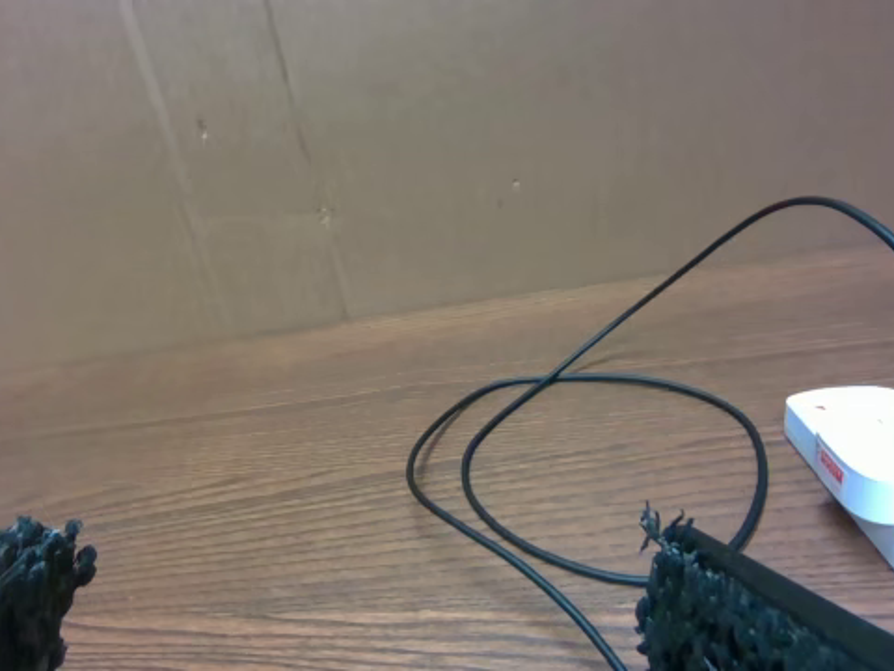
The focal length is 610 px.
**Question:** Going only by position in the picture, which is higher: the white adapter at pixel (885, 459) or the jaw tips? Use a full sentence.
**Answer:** The white adapter at pixel (885, 459) is higher in the picture.

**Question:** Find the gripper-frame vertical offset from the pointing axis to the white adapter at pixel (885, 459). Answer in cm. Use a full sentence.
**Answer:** The up/down move of the end effector in its own frame that lines it up with the white adapter at pixel (885, 459) is 9.5 centimeters down.

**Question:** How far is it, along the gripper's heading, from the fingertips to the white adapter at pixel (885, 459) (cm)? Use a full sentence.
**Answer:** Counting only the direction the gripper points, the white adapter at pixel (885, 459) is ahead of the jaw tips by 15.5 centimeters.

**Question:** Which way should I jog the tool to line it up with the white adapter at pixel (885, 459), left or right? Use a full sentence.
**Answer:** Relative to the gripper, the white adapter at pixel (885, 459) is on the right.

